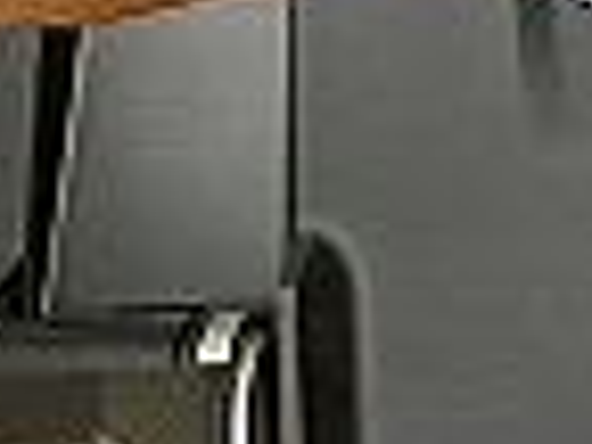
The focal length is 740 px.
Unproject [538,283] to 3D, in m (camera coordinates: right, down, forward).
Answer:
(0.125, 0.034, 0.421)

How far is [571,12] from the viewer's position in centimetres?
44.6

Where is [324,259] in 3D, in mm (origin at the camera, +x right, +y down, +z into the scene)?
(15, 22, 434)

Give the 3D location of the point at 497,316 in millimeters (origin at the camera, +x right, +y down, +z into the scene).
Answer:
(104, 51, 419)

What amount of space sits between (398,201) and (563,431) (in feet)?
0.480

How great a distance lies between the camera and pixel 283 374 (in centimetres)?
37.9

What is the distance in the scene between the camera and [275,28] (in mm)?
538

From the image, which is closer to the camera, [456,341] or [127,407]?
[127,407]

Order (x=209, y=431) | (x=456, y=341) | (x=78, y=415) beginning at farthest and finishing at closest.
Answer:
(x=456, y=341)
(x=209, y=431)
(x=78, y=415)

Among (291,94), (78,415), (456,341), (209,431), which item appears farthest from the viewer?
(291,94)

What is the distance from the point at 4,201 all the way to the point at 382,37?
0.278m

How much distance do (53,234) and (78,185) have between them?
1.68 inches

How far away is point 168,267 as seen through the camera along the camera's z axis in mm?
496

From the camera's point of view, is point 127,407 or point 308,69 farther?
point 308,69

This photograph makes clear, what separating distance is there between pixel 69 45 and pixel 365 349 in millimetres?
336

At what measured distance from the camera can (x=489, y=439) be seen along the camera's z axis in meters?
0.404

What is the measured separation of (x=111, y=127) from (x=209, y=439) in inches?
11.62

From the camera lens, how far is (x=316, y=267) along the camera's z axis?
43.3 centimetres

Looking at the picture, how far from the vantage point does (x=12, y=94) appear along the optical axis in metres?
0.536

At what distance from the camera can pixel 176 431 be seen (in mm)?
315

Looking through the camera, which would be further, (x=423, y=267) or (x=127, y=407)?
(x=423, y=267)

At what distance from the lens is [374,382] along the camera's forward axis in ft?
1.359

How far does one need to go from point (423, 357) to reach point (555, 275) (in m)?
0.079
